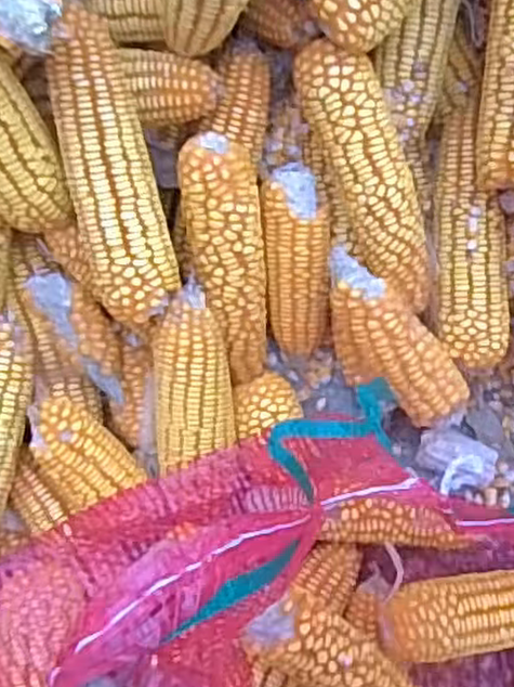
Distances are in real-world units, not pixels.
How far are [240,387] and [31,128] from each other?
7.96 inches

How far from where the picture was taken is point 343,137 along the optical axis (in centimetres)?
44.6

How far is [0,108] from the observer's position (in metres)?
0.41

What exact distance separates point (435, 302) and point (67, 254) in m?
0.23

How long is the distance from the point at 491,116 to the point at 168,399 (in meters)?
0.26

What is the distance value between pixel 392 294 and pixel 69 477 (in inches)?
9.17

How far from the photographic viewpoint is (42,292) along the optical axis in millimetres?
500

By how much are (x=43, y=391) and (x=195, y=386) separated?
116 millimetres

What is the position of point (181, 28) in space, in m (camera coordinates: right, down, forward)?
(-0.039, -0.168, 0.417)

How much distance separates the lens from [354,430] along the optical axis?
1.153ft

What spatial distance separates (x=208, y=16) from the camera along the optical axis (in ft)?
1.32

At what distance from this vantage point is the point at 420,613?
45.1 centimetres

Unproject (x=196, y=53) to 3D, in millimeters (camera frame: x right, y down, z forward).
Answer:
(-32, -161, 432)

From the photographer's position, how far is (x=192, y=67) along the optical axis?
0.44 meters

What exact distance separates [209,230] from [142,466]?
0.18 m

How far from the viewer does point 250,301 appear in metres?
0.49

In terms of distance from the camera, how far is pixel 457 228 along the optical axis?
0.48m

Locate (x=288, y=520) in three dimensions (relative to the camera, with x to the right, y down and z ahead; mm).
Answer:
(11, 57, 247)
